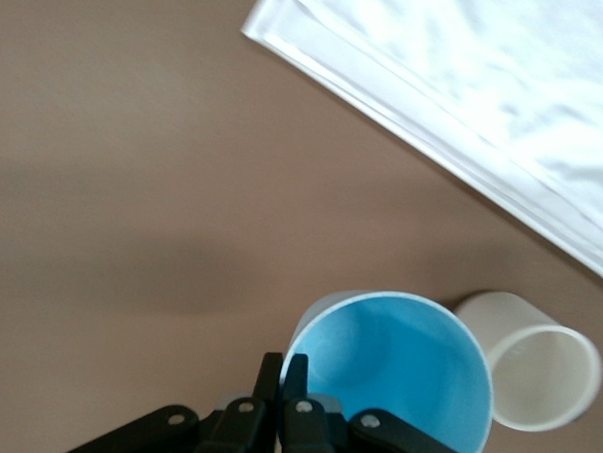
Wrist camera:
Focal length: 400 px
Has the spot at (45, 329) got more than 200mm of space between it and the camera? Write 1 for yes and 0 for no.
1
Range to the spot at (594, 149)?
350mm
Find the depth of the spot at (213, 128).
345mm
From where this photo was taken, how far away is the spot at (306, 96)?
341mm
